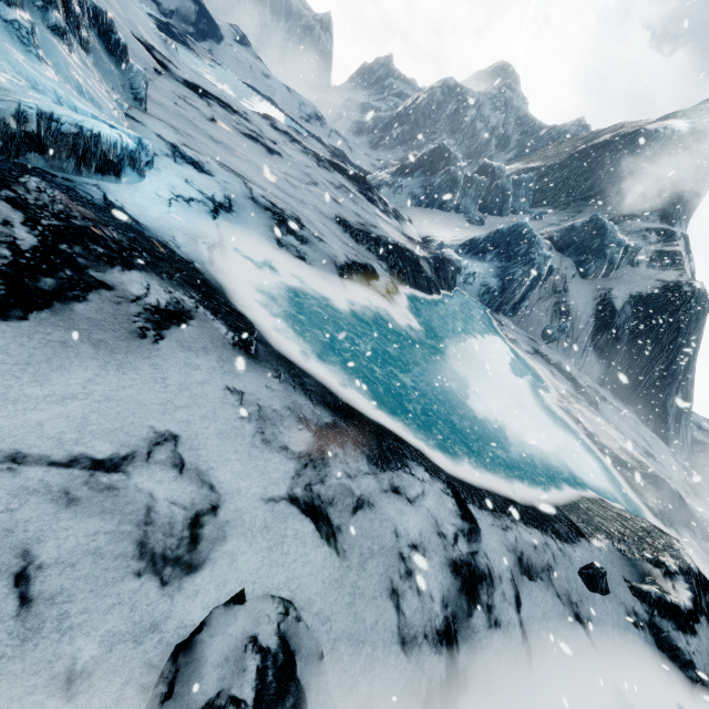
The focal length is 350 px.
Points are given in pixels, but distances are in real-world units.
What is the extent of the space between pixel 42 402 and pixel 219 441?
1357 millimetres

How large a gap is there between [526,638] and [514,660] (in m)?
0.41

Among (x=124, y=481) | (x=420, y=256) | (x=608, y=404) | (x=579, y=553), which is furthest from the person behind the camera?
(x=608, y=404)

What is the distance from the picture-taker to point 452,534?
435 cm

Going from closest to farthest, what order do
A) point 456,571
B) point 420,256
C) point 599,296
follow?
point 456,571 → point 420,256 → point 599,296

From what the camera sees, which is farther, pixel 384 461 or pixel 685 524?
pixel 685 524

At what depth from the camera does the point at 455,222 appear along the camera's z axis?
111 ft

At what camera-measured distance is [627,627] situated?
18.6ft

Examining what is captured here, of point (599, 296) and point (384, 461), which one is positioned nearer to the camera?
point (384, 461)

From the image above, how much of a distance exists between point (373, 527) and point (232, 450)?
1.68 m

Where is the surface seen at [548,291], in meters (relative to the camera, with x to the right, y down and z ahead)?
(15.42, -4.96, 28.11)

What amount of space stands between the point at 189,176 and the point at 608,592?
38.0 ft

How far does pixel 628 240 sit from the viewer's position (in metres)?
33.9

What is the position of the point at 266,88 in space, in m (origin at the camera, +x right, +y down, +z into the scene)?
(-11.40, -34.48, 45.88)

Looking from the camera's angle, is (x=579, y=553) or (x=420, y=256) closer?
(x=579, y=553)

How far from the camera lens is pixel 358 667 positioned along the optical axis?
9.64 feet

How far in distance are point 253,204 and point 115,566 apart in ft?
29.3

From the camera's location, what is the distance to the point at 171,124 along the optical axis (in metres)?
10.4

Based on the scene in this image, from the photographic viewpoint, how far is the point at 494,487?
6.61 meters

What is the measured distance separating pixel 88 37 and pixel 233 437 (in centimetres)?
1074

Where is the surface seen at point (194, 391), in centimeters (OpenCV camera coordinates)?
(-162, 38, 359)

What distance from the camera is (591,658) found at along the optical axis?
4.80 m

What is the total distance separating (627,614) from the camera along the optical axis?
5859 millimetres
